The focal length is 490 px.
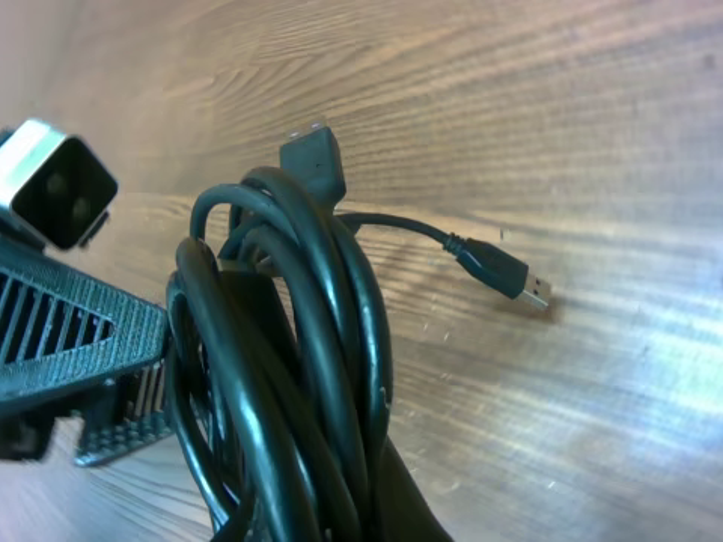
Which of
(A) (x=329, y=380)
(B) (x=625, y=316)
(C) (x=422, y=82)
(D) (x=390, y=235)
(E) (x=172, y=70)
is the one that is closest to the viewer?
(A) (x=329, y=380)

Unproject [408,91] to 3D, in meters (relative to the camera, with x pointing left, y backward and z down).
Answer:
(-0.030, -0.310, -0.114)

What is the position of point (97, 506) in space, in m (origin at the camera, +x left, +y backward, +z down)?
(0.206, -0.374, 0.184)

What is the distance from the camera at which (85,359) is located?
131 mm

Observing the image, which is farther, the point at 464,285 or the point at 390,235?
the point at 390,235

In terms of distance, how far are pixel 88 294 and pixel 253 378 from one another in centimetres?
9.5

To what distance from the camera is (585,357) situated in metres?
0.209

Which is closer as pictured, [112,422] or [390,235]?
[112,422]

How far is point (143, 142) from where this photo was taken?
506 millimetres

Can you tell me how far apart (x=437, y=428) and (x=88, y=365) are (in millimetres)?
162

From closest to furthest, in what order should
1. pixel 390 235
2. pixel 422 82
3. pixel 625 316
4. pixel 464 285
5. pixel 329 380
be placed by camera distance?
pixel 329 380 → pixel 625 316 → pixel 464 285 → pixel 390 235 → pixel 422 82

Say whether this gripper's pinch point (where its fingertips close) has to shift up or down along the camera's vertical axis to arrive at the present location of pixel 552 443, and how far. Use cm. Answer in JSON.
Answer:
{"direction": "down", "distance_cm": 3.8}

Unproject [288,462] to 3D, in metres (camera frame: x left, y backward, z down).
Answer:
(0.009, -0.061, 0.024)

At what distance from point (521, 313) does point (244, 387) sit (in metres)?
0.186

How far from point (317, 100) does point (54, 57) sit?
649 millimetres

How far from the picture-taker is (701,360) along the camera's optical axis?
186 mm

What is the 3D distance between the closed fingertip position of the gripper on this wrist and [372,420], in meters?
0.021

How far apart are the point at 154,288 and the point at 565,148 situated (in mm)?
335

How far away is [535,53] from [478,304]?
141mm

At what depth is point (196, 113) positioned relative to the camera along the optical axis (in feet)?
1.499

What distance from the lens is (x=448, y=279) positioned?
256 millimetres

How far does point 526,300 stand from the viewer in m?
0.224

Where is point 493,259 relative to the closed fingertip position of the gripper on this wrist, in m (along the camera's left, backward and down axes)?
(-0.060, -0.120, -0.039)

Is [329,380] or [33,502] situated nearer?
[329,380]

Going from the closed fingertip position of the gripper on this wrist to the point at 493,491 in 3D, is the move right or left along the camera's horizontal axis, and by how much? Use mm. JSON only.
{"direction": "right", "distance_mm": 60}

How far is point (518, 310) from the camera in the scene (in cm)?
23.0

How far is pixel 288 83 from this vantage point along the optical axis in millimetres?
386
